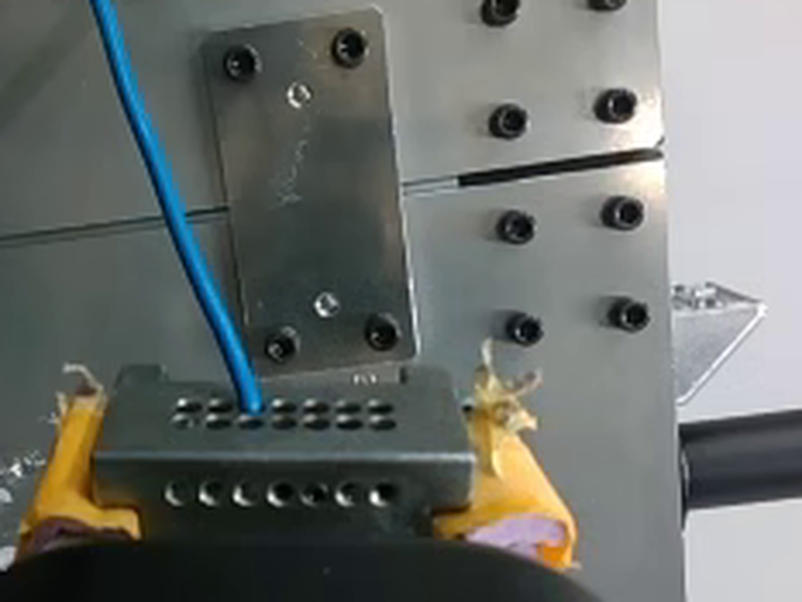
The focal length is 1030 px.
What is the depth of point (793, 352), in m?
0.356
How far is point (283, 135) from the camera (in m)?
0.296
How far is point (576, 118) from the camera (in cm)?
29.8
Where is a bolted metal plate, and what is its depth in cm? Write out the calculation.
Pixel: (301, 73)
Edges: (291, 20), (337, 365)
Span in pixels = sqrt((337 - 291)^2 + (365 - 20)^2) = 348 px
True span: about 9.9 cm
Distance from the camera = focal length * true span / span in pixels = 1030 * 9.9 / 348 = 29.3 cm
